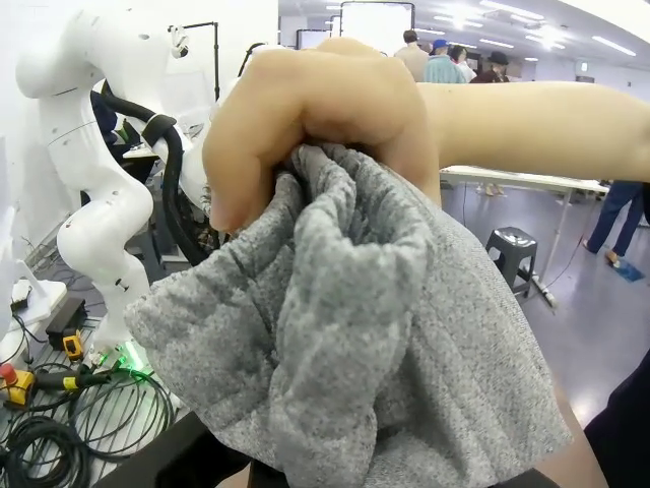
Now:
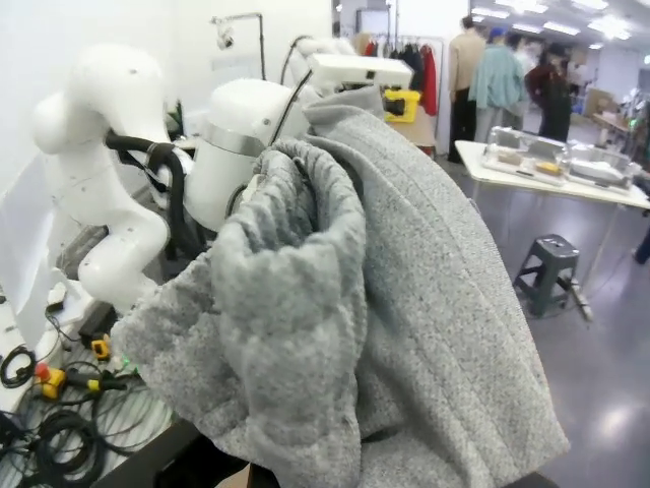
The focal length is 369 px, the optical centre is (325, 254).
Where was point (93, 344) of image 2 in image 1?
[65, 340]
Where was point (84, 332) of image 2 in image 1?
[53, 330]
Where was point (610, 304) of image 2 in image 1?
[570, 292]
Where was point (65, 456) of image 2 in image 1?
[42, 470]
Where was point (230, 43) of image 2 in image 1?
[185, 51]
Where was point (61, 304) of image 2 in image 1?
[25, 302]
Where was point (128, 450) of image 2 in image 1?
[117, 455]
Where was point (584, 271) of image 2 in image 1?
[543, 261]
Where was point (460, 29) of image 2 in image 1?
[403, 43]
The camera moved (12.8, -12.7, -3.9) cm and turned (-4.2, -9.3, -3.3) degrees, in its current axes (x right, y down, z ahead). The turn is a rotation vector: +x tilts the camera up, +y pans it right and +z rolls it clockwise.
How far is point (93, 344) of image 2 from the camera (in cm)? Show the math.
In image 1: (65, 340)
Lens distortion: too large to triangulate
Estimated depth ≈ 84.8 cm
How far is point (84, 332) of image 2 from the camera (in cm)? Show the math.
In image 1: (53, 330)
Lens distortion: too large to triangulate
Estimated depth ≈ 88.0 cm
